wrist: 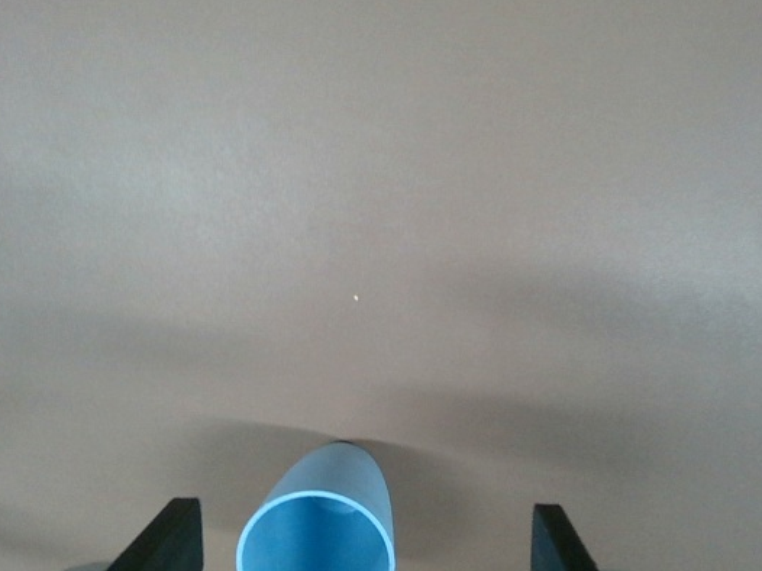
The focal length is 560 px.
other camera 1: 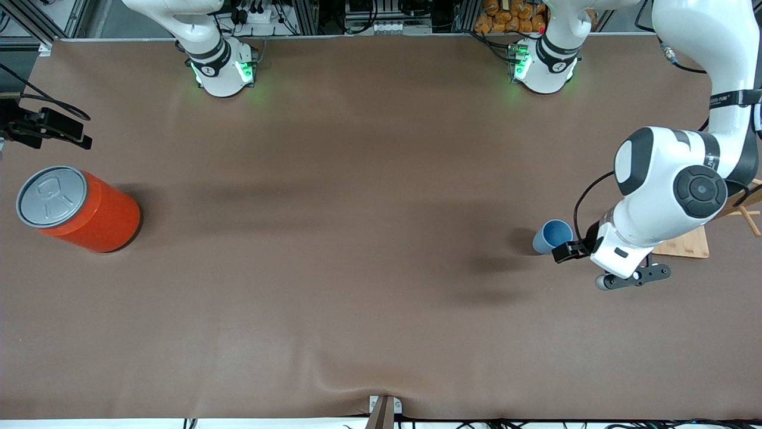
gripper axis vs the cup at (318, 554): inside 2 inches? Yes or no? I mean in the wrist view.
No.
